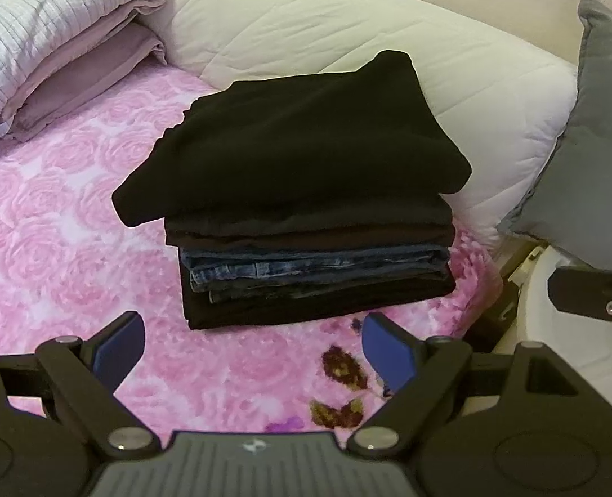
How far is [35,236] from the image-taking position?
57.8 cm

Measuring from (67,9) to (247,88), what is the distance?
47.3 cm

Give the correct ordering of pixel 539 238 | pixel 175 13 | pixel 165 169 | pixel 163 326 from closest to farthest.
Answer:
pixel 165 169, pixel 163 326, pixel 539 238, pixel 175 13

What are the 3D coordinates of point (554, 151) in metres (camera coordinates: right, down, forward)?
(0.402, -0.148, 0.579)

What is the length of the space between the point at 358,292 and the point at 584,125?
0.43m

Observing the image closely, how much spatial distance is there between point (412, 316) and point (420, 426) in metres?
0.48

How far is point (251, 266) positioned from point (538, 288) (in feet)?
1.40

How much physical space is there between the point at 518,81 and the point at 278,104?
0.37 meters

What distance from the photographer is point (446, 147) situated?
0.46 m

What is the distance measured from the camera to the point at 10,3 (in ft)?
2.02

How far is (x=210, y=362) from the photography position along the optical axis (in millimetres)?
479

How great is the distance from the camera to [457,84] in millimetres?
579

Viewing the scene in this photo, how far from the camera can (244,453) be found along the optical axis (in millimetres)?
61

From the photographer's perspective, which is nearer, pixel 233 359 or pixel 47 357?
pixel 47 357

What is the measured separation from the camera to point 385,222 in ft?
1.51

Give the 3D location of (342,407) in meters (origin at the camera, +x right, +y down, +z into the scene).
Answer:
(0.044, 0.180, 0.456)

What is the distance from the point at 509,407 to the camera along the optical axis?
2.76 inches

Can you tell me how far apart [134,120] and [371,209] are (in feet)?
1.91

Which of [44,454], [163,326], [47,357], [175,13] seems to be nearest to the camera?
[44,454]

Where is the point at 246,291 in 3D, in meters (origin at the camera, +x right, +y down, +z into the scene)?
(-0.070, 0.050, 0.494)

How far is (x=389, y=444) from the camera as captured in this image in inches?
2.55

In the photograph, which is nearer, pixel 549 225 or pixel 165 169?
pixel 165 169

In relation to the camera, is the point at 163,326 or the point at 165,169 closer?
the point at 165,169
